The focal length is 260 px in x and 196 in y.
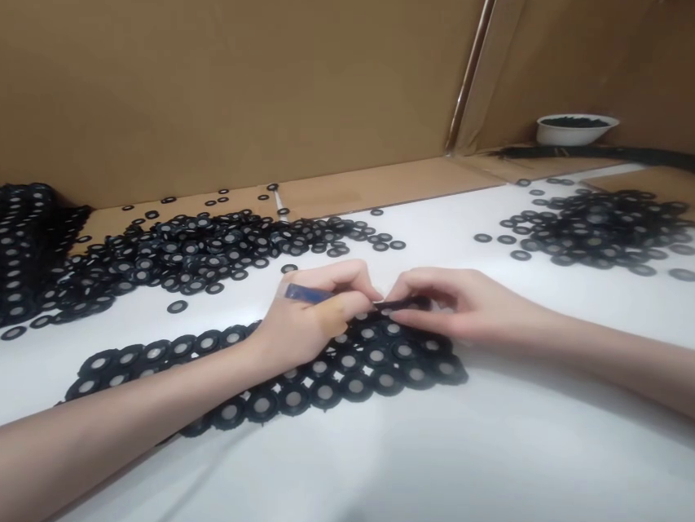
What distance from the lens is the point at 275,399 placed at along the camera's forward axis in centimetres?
17.7

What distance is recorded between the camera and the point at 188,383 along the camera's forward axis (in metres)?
0.144

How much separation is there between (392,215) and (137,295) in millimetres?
337

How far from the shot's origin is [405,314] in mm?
213

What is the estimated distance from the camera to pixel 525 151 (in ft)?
1.648

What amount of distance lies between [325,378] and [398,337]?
71 mm

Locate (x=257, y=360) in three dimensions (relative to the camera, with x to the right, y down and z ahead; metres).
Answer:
(-0.056, 0.082, 0.155)

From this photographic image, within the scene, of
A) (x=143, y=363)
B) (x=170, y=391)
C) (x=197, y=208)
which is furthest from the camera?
(x=197, y=208)

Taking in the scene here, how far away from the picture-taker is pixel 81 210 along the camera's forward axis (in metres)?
0.421

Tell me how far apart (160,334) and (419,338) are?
0.769ft

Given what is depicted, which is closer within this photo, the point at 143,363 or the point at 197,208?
the point at 143,363

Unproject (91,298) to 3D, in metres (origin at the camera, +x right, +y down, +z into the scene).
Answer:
(-0.274, 0.054, 0.261)

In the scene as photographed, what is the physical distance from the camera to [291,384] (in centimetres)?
18.6

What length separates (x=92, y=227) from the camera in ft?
1.263

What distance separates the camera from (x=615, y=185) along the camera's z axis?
395mm

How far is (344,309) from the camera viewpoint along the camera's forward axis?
162 mm

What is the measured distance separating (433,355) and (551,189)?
15.30 inches

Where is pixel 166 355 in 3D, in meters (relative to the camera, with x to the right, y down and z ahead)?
(-0.154, 0.106, 0.210)

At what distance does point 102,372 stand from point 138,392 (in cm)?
10.3

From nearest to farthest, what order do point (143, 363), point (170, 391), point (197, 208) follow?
point (170, 391)
point (143, 363)
point (197, 208)

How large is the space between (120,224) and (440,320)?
0.478m
